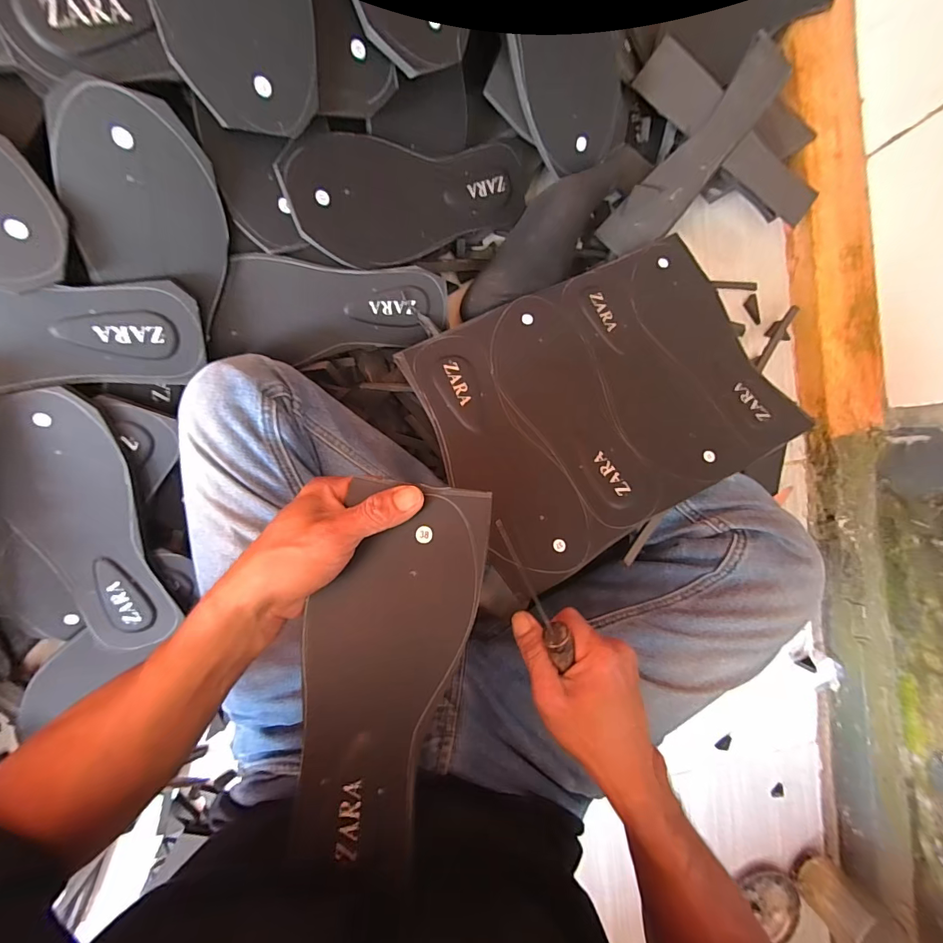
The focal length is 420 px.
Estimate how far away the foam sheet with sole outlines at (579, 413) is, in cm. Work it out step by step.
Opposite edges: (449, 485), (727, 316)
True span ~ 32.0 cm
Apparent span = sqrt((727 - 449)**2 + (485 - 316)**2) = 325 px
Depth = focal length * true span / apparent span = 420 * 32.0 / 325 = 41.4 cm
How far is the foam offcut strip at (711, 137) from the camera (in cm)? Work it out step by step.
Opposite edges: (780, 49), (611, 254)
True span ~ 29.7 cm
Apparent span = sqrt((780 - 611)**2 + (254 - 49)**2) = 266 px
Depth = focal length * true span / apparent span = 420 * 29.7 / 266 = 46.9 cm
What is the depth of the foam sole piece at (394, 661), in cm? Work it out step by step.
Opposite edges: (428, 486), (330, 862)
True span ~ 23.9 cm
Apparent span = sqrt((428 - 330)**2 + (862 - 486)**2) = 389 px
Depth = focal length * true span / apparent span = 420 * 23.9 / 389 = 25.8 cm
